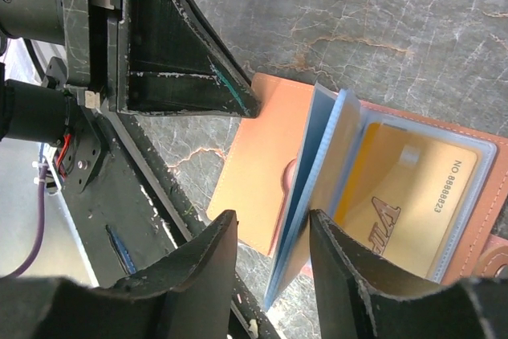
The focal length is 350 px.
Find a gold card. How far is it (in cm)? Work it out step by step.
Position in the image: (411, 170)
Endpoints: (349, 176), (454, 216)
Apparent span = √((454 − 349)² + (216 − 176)²) = 112 px
Physical span ≈ 5.3 cm
Distance = focal length × physical span ÷ apparent span = 350 × 5.3 ÷ 112 = 16.6 cm
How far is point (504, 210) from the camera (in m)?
0.148
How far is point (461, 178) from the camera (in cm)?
15.2
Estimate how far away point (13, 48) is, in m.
0.572
